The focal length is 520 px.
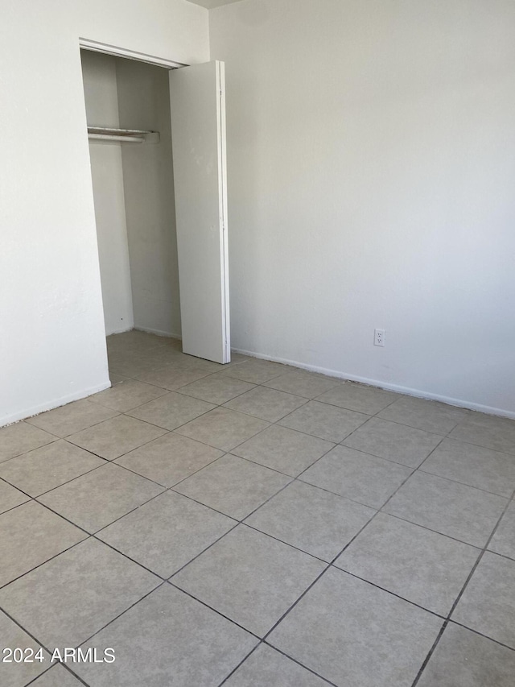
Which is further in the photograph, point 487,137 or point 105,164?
point 105,164

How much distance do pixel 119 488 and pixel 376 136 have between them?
244cm

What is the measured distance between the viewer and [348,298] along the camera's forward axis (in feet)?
11.4

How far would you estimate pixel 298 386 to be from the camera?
11.4 ft

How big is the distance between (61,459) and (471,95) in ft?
9.29

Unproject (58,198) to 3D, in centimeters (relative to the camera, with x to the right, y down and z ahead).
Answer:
(-114, -83, 296)

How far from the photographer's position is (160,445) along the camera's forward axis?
2.68m

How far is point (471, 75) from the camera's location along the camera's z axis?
2740mm

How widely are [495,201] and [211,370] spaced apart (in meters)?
2.13

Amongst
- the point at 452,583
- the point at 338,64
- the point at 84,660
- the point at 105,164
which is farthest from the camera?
the point at 105,164

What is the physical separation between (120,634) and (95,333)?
2088 millimetres

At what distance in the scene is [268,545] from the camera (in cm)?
192

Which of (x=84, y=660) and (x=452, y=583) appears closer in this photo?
(x=84, y=660)

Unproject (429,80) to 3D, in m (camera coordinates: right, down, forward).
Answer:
(0.95, -1.46, 2.87)

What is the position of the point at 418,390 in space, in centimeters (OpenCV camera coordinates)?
(102, 30, 329)

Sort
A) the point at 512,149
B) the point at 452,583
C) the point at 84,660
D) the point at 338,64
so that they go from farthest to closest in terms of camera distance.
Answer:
1. the point at 338,64
2. the point at 512,149
3. the point at 452,583
4. the point at 84,660

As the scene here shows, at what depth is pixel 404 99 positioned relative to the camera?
2.97m

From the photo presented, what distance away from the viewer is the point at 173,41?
3.46 metres

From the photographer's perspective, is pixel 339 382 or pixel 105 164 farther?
pixel 105 164

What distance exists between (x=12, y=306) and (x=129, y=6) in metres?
1.95

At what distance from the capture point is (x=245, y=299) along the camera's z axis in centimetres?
404

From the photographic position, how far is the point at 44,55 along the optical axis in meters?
2.76

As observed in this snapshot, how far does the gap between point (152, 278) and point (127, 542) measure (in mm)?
3049
